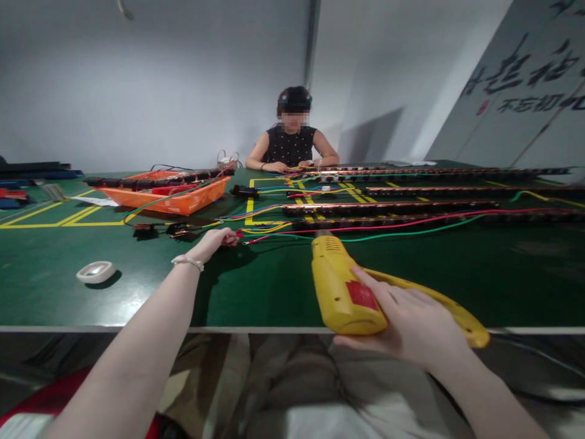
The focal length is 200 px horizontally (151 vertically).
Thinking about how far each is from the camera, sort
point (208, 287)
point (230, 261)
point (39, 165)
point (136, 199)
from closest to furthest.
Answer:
1. point (208, 287)
2. point (230, 261)
3. point (136, 199)
4. point (39, 165)

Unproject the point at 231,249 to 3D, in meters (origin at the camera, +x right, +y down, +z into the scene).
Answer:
(-0.136, 0.090, 0.419)

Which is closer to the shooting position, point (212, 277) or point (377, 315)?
point (377, 315)

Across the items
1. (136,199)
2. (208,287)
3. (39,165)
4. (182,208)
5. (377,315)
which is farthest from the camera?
(39,165)

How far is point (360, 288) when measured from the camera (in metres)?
0.262

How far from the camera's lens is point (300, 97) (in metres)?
1.076

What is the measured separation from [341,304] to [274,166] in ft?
3.194

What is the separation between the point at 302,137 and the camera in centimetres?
129.1

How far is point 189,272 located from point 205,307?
7.3cm

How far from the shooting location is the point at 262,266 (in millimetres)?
378

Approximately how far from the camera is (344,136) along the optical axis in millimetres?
2763

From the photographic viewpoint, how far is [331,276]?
29.0 centimetres

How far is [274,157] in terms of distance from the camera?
1.327 m

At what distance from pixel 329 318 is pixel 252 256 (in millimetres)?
210

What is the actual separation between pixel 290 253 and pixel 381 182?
0.728 metres

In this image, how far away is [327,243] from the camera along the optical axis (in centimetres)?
36.4

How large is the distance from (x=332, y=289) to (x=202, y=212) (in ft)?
1.609

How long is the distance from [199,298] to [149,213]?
48.9 centimetres

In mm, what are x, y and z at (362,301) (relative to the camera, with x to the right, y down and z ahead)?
(78, 125, 245)

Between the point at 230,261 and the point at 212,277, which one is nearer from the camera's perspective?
the point at 212,277

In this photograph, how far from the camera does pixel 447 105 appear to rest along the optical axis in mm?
2774

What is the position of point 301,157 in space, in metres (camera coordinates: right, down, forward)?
(0.053, -0.561, 1.357)

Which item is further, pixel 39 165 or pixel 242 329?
pixel 39 165
